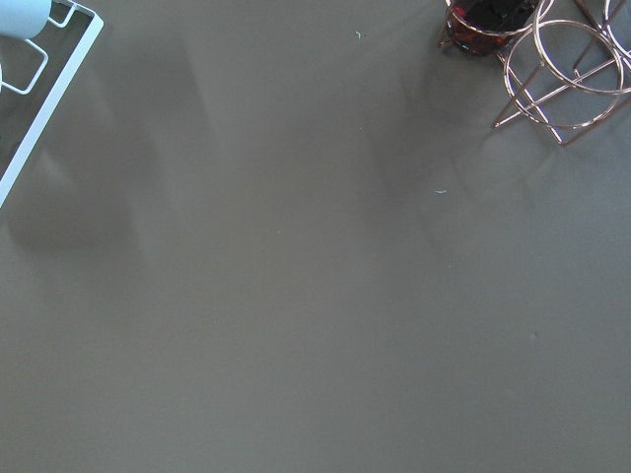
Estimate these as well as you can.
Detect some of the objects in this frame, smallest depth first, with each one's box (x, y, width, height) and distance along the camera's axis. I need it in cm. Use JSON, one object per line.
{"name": "dark red glass jar", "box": [446, 0, 92, 55], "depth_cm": 36.3}
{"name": "white metal rack", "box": [0, 0, 104, 207], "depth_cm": 43.1}

